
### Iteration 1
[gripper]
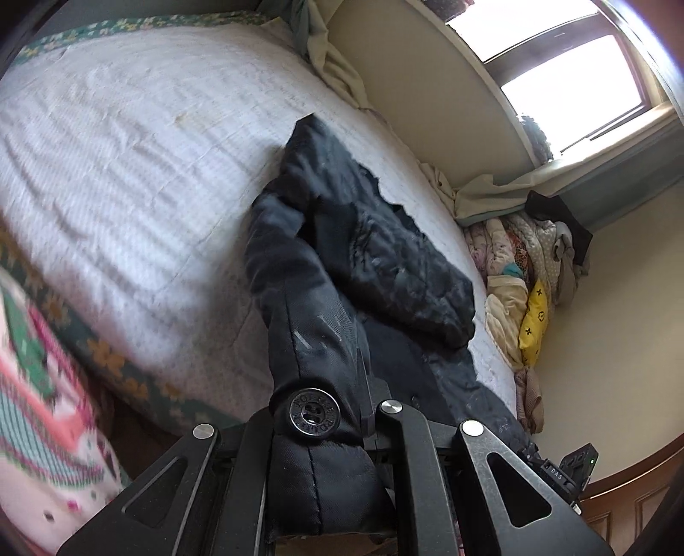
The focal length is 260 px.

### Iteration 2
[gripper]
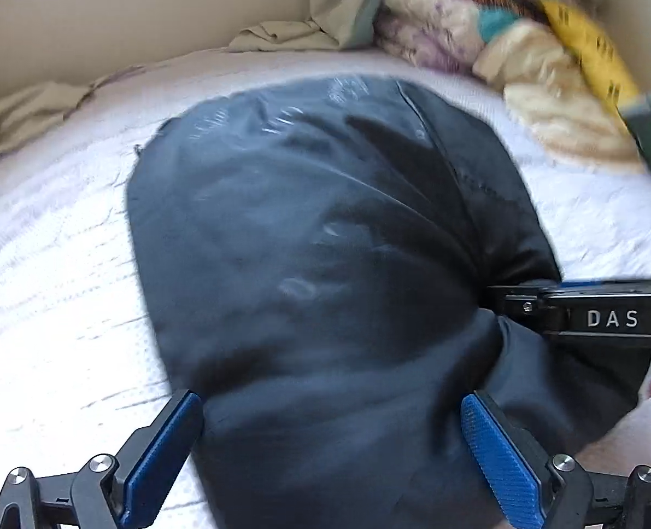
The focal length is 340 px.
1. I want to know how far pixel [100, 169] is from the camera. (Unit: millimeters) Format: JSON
{"result_mm": 362}
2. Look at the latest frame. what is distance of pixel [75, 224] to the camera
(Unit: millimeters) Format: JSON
{"result_mm": 302}
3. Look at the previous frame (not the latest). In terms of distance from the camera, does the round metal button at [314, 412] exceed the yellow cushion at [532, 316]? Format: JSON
{"result": false}
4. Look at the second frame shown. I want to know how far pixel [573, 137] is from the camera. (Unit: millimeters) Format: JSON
{"result_mm": 392}
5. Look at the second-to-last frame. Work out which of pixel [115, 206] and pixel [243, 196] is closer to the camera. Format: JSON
{"result": "pixel [115, 206]"}
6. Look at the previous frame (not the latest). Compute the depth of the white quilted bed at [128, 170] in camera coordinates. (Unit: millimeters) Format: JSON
{"result_mm": 175}
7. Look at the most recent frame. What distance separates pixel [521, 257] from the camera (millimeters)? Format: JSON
{"result_mm": 169}
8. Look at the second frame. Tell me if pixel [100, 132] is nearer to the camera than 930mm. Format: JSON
{"result": true}
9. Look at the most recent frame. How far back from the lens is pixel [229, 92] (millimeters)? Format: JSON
{"result_mm": 485}
